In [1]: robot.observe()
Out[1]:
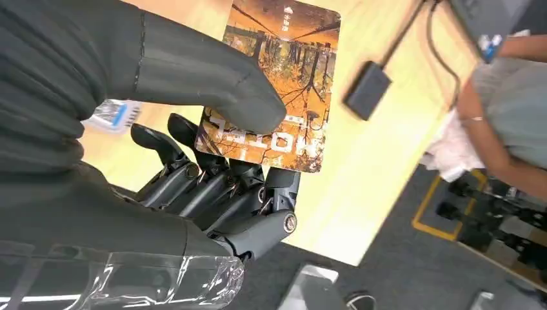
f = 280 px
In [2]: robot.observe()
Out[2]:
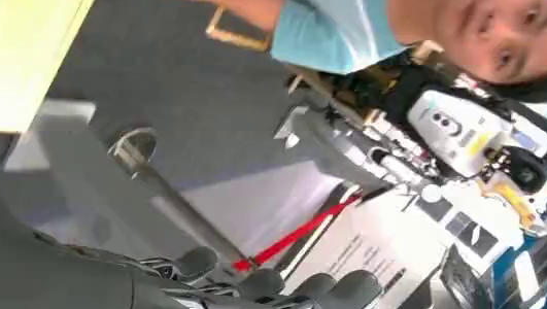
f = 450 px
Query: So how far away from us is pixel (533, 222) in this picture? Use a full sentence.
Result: From the viewpoint of this photo, pixel (533, 222) is 176.0 centimeters away.
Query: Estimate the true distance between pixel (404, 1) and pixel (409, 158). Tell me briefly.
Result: Straight-line distance, pixel (404, 1) to pixel (409, 158): 128.9 centimeters.
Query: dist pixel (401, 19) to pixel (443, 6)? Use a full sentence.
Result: Pixel (443, 6) lies at a distance from pixel (401, 19) of about 6.9 centimeters.
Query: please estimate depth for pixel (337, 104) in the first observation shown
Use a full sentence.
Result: In camera coordinates, pixel (337, 104) in the first observation shown has a depth of 35.2 centimeters.
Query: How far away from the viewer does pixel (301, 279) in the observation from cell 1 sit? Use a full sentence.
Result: From the lens, pixel (301, 279) in the observation from cell 1 is about 113.8 centimeters away.
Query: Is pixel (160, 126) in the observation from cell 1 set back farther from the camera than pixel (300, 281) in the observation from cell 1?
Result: No.
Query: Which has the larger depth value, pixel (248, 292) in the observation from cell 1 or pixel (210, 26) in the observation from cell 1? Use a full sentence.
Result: For pixel (248, 292) in the observation from cell 1 versus pixel (210, 26) in the observation from cell 1, the deeper object is pixel (248, 292) in the observation from cell 1.
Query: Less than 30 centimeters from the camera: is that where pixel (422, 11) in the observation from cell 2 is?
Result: No.
